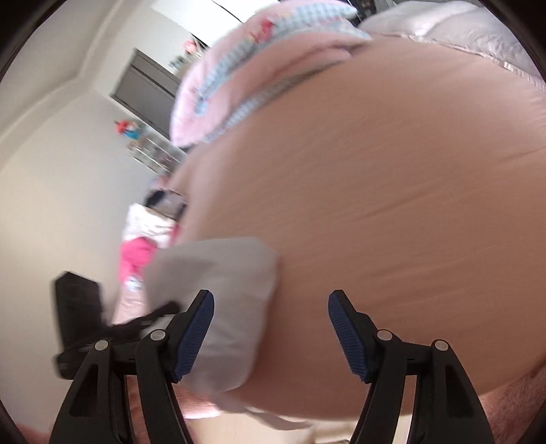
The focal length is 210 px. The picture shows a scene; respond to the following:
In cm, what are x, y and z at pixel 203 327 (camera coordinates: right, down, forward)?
(-3.5, 4.5, 9.6)

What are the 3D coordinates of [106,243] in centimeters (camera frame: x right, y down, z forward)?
(-176.1, 6.2, 173.7)

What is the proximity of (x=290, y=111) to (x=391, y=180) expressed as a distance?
1.339 ft

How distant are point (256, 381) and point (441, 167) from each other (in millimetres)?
272

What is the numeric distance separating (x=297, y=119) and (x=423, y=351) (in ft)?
1.571

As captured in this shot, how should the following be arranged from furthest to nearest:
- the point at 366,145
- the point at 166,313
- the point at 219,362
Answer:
the point at 366,145 → the point at 166,313 → the point at 219,362

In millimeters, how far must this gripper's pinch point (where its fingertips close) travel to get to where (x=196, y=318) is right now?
54

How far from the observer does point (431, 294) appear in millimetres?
112

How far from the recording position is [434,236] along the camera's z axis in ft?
0.421

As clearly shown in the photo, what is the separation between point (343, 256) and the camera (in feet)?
0.598

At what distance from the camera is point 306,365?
0.491 feet

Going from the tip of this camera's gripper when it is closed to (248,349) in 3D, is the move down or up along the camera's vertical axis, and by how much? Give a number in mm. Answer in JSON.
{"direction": "down", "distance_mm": 67}

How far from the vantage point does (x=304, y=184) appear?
277mm

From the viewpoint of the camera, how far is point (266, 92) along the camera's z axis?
704 mm

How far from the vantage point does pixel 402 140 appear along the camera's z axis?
0.632 feet

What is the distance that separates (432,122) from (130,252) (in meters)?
0.833

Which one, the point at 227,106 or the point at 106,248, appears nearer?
the point at 227,106

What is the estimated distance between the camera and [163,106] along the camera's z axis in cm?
221.6

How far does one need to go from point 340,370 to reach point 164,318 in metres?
0.166

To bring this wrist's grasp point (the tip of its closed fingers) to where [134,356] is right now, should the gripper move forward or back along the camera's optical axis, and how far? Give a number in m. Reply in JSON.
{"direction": "back", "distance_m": 0.069}

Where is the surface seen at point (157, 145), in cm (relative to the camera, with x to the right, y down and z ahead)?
(-155.2, -124.4, 236.3)

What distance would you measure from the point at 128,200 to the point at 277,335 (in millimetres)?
2540

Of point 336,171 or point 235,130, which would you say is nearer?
point 336,171

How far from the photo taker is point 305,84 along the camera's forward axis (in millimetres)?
552

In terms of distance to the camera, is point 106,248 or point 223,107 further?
point 106,248

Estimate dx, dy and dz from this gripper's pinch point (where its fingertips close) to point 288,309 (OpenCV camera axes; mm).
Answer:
(14, 32, 63)

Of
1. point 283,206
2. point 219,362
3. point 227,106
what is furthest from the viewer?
point 227,106
